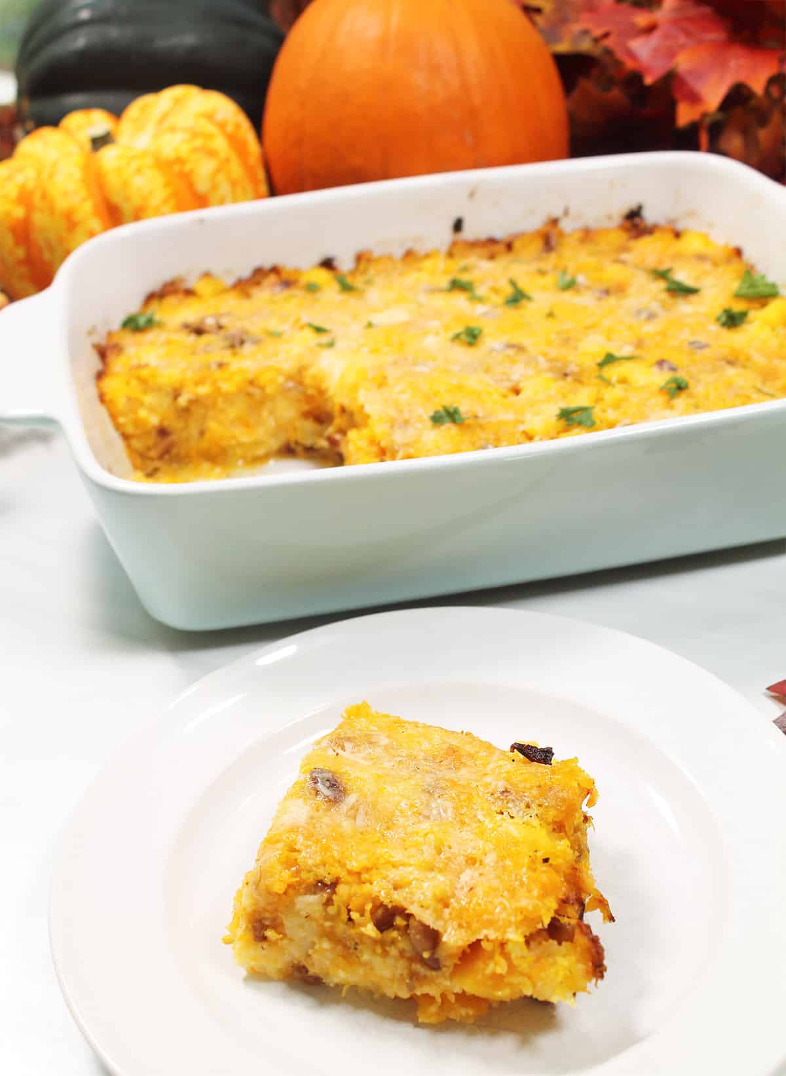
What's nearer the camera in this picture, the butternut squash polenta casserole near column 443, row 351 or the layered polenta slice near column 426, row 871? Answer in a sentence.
From the camera's viewpoint, the closer of the butternut squash polenta casserole near column 443, row 351 and the layered polenta slice near column 426, row 871 is the layered polenta slice.
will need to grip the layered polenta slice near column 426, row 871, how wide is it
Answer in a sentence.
A grasp on the layered polenta slice near column 426, row 871 requires a jaw opening of about 3.0 inches.
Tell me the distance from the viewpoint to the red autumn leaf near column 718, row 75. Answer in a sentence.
The camera depth at the red autumn leaf near column 718, row 75 is 29.7 inches.
